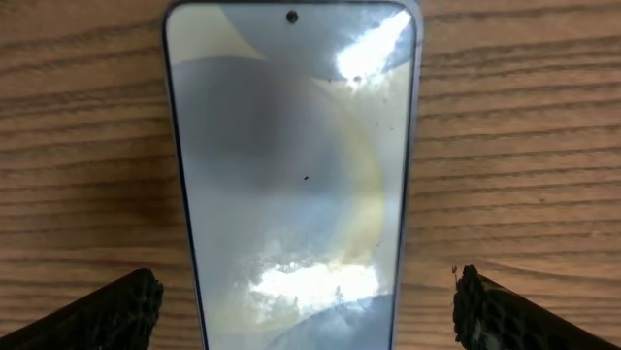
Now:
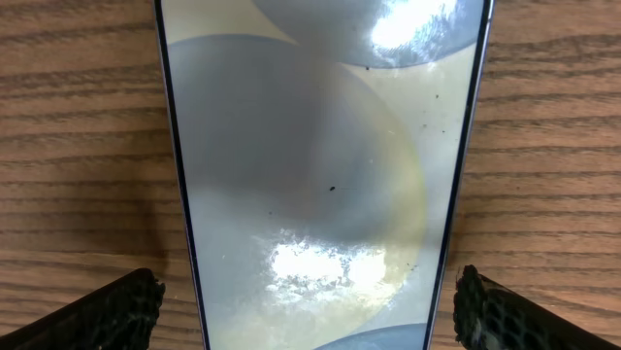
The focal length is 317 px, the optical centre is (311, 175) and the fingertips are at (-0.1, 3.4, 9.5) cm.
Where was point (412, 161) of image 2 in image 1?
[369, 153]
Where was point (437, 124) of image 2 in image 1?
[386, 123]
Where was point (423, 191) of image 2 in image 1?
[380, 178]
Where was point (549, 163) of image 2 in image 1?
[475, 148]
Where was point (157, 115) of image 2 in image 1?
[152, 123]
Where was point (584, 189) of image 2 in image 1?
[507, 168]
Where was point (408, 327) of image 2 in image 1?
[376, 298]
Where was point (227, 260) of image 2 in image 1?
[223, 247]
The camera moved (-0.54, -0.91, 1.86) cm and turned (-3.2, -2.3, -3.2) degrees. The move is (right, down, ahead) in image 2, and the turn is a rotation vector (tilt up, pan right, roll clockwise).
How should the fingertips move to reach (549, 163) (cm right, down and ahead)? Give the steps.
In image 1: (475, 148)
Lens distortion: small
With the camera's turn undone = (475, 148) rotated by (3.2, 2.3, 3.2) degrees = (494, 139)
Disparity in x = 494 − 549 = -55 px
Pixels from centre = 494 − 311 = 183 px
Depth = (focal length × move right − pixels from centre × move ahead) ÷ disparity = (317 × (-0.54) − 183 × 1.86) ÷ (-55) = (-171.18 − 340.38) ÷ (-55) = -511.56 ÷ (-55) = 9.3 cm
Right of the camera = (x − centre x) × depth ÷ focal length = (549 − 311) × 9.3 ÷ 317 = 7.0 cm
Down from the camera = (y − centre y) × depth ÷ focal length = (163 − 175) × 9.3 ÷ 317 = -0.4 cm
From the fingertips = (right, down, depth) − fingertips = (7.0, -0.4, 9.3) − (-0.1, 3.4, 9.5) = (7.1, -3.8, -0.2) cm
Is that point where the fingertips would close? no
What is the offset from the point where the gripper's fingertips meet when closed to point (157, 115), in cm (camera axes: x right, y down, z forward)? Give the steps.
In image 1: (152, 123)
Lens distortion: small
With the camera's turn undone = (152, 123) rotated by (3.2, 2.3, 3.2) degrees = (170, 97)
Disparity in y = 97 − 115 = -18 px
Pixels from centre = 97 − 175 = -78 px
Depth = (focal length × move down − pixels from centre × move ahead) ÷ disparity = (317 × (-0.91) − (-78) × 1.86) ÷ (-18) = (-288.47 − (-145.08)) ÷ (-18) = -143.39 ÷ (-18) = 8.0 cm
Right of the camera = (x − centre x) × depth ÷ focal length = (157 − 311) × 8.0 ÷ 317 = -3.9 cm
Down from the camera = (y − centre y) × depth ÷ focal length = (115 − 175) × 8.0 ÷ 317 = -1.5 cm
From the fingertips = (right, down, depth) − fingertips = (-3.9, -1.5, 8.0) − (-0.1, 3.4, 9.5) = (-3.8, -4.9, -1.5) cm
Is that point where the fingertips would close? no
